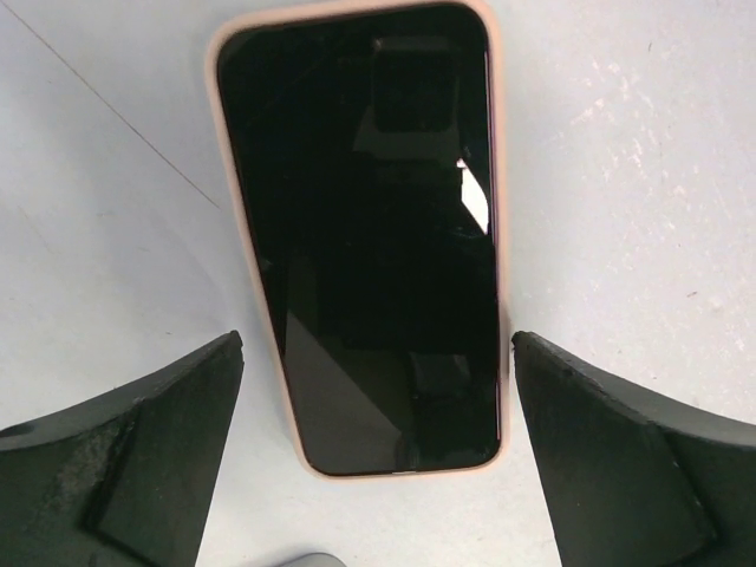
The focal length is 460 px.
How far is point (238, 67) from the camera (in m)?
0.118
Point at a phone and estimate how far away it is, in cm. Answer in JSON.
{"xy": [360, 118], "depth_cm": 12.1}
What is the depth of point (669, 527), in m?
0.069
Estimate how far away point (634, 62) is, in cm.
12.2
